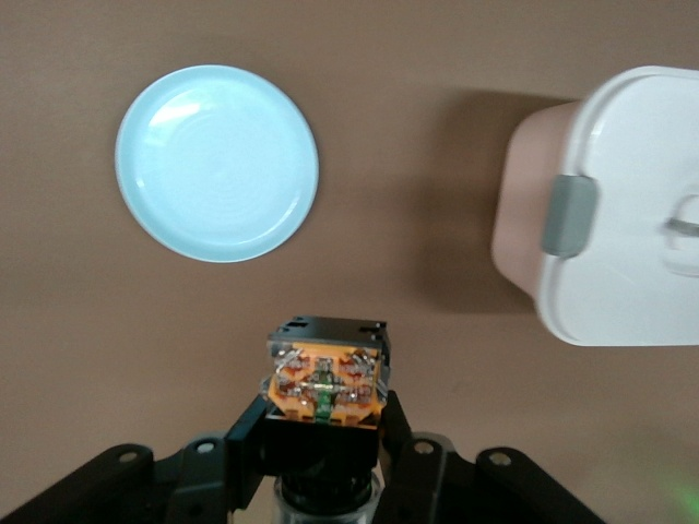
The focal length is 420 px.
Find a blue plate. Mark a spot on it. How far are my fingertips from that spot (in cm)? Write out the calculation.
Where the fingertips would meet: at (326, 426), depth: about 16.4 cm
Blue plate: at (217, 162), depth: about 41.7 cm
Ahead = object depth - fingertip depth = 41.7 - 16.4 = 25.3 cm
Right of the fingertips: about -12.3 cm
Down from the fingertips: about -16.5 cm
Total distance = sqrt(ahead^2 + right^2 + down^2) = sqrt(25.3^2 + (-12.3)^2 + (-16.5)^2) = 32.6 cm
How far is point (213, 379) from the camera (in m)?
0.489
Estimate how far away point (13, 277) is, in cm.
41.6
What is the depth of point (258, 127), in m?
0.414
